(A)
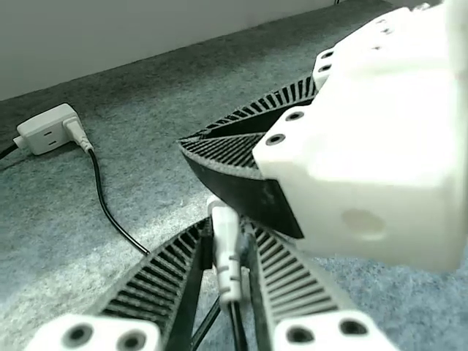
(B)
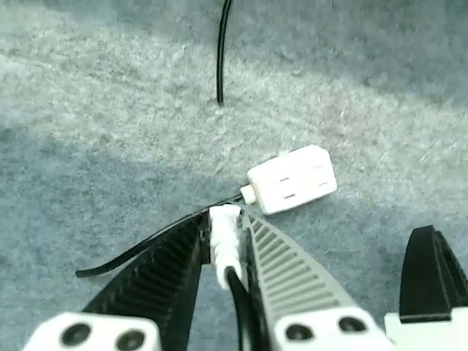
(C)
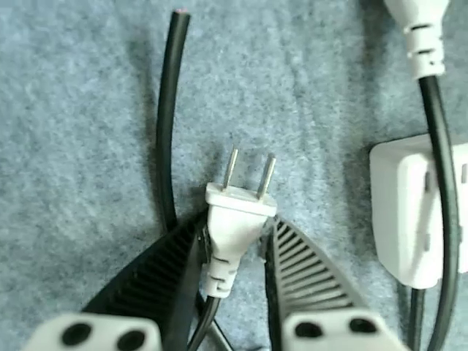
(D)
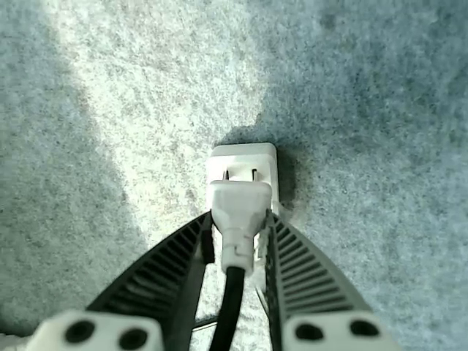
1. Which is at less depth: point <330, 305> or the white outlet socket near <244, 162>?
point <330, 305>
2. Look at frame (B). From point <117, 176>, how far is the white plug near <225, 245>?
4.4 inches
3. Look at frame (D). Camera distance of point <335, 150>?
5.7 inches
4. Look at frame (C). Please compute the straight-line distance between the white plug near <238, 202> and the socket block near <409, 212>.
2.5 inches
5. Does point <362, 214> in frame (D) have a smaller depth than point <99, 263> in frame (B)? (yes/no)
yes
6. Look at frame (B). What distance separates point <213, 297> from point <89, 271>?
3.4 inches
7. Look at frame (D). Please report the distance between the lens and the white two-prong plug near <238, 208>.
4.8 inches
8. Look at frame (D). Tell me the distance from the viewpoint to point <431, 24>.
4.8 inches
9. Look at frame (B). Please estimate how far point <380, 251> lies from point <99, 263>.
7.9 inches
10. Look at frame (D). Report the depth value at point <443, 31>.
4.8 inches
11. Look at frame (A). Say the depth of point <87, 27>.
15.8 inches
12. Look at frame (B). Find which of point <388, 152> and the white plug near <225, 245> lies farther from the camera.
point <388, 152>
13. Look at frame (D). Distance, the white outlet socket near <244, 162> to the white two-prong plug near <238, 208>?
0.9 inches
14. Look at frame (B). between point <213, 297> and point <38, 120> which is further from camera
point <213, 297>
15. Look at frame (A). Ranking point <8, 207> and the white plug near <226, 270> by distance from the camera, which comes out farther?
point <8, 207>
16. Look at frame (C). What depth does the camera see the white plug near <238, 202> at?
4.4 inches
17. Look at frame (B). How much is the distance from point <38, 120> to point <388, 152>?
8.7 inches
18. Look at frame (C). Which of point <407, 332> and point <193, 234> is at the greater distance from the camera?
point <407, 332>
